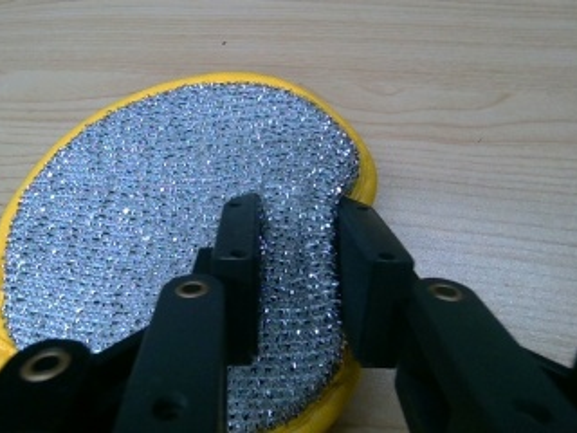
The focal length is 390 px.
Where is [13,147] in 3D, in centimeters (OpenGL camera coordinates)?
(-12.2, 3.1, -16.5)

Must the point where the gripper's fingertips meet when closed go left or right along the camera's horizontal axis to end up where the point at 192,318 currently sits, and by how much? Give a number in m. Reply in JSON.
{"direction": "left", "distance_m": 0.017}

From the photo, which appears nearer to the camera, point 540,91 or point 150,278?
point 150,278

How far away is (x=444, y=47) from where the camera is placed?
0.16 m

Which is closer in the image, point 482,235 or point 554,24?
point 482,235

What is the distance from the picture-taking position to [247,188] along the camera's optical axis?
10.0 cm

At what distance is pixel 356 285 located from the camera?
0.08m

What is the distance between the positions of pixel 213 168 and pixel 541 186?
4.10 inches

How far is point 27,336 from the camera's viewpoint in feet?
0.29

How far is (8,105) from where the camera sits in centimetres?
17.8

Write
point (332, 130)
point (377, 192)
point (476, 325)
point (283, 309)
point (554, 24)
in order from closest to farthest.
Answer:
1. point (476, 325)
2. point (283, 309)
3. point (332, 130)
4. point (377, 192)
5. point (554, 24)

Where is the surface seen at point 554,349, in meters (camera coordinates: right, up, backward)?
(0.071, -0.036, -0.109)

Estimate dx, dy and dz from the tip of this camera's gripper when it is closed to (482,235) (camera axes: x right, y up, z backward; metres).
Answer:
(0.059, 0.003, -0.012)

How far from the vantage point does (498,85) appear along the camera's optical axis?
149mm

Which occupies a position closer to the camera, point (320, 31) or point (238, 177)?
point (238, 177)

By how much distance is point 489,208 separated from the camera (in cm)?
12.9

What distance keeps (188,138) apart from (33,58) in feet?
0.47

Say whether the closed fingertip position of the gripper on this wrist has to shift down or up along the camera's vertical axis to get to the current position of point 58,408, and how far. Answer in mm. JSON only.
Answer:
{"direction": "down", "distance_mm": 16}

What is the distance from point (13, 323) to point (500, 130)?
0.16m

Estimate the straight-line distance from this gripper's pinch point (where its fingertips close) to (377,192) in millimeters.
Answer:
40

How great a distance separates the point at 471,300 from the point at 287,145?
5.8 centimetres

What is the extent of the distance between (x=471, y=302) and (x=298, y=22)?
0.15 metres

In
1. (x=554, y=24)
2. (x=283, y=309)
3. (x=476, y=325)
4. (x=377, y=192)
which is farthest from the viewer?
(x=554, y=24)

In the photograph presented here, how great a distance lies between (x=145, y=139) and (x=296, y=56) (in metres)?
0.09

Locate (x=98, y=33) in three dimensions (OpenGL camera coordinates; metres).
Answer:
(-0.098, 0.094, -0.194)

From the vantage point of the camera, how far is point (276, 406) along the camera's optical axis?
7.9 cm

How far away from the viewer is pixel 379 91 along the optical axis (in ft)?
0.51
